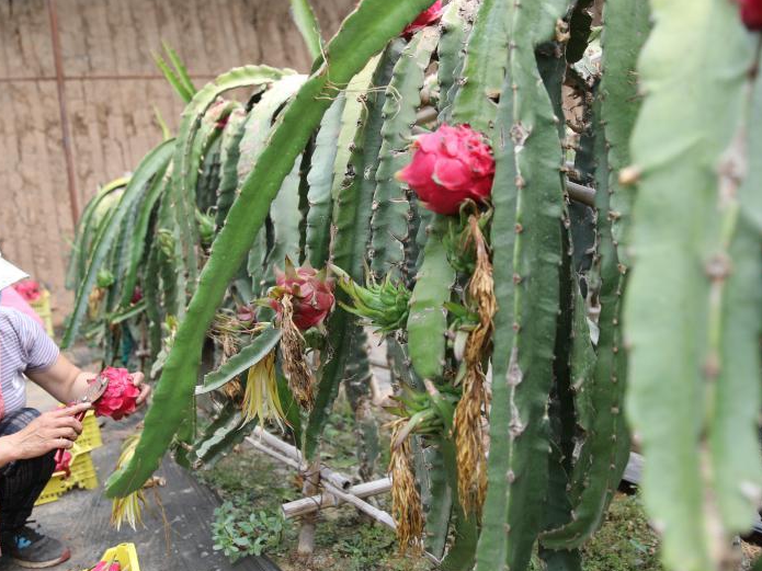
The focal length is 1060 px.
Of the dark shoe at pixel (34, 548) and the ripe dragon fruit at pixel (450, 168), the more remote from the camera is the dark shoe.
